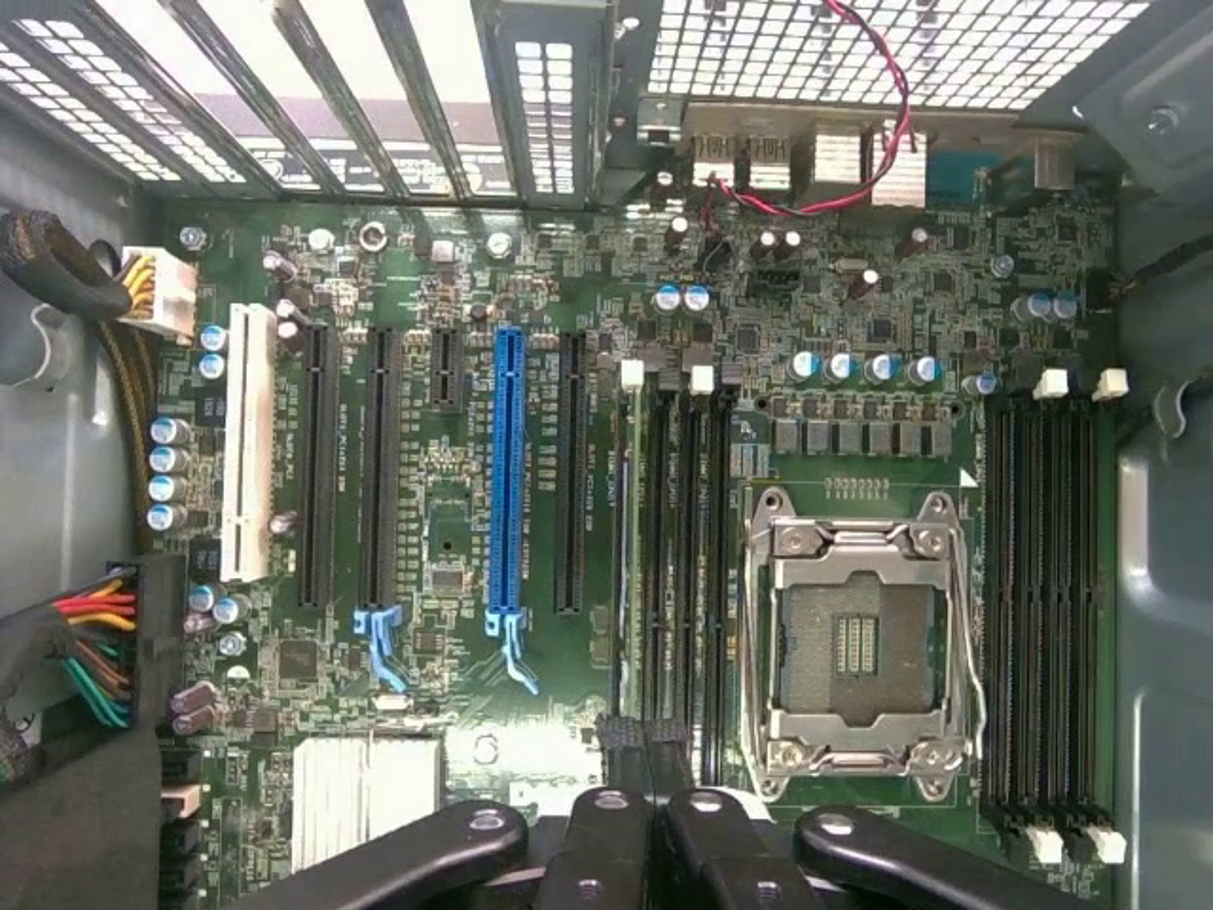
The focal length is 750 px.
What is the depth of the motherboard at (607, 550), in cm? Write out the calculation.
Physical size ≈ 30.7 cm
Edges: (186, 553), (1109, 547)
Size in the image = √((1109 - 186)² + (553 - 547)²) = 923 px
Depth = focal length × physical size / size in the image = 750 × 30.7 / 923 = 24.9 cm
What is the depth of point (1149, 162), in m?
0.20
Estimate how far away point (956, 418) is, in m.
0.25
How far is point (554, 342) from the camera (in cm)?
24.9
